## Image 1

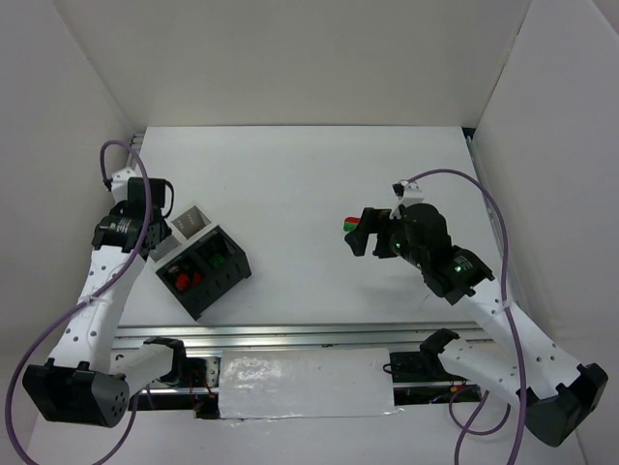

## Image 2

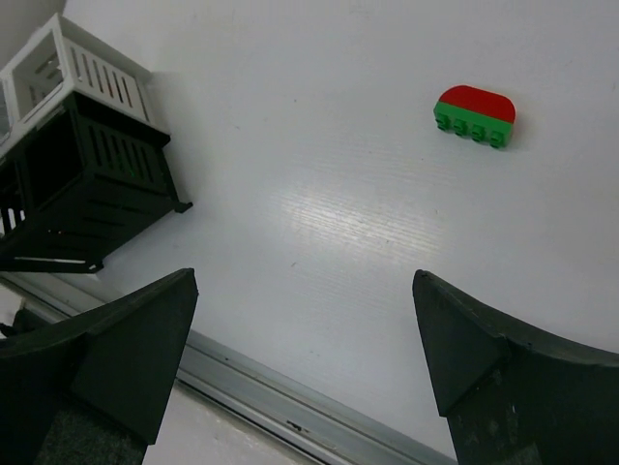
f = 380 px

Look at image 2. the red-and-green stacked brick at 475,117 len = 63 mm
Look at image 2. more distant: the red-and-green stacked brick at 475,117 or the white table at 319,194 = the white table
